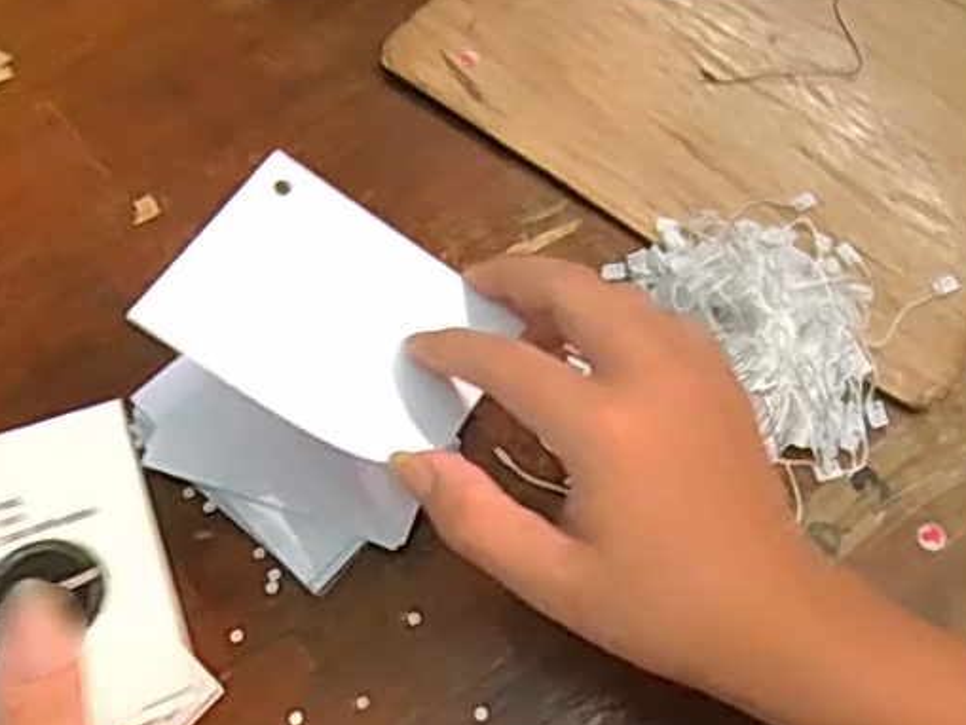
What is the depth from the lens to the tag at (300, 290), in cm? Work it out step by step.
Edges: (196, 234), (469, 416)
Physical size across the line of sight ≈ 10.3 cm
Apparent size = √((469 - 196)² + (416 - 234)²) = 328 px
Focal length ≈ 1070 px
Distance = focal length · physical size / apparent size = 1070 · 10.3 / 328 = 33.6 cm
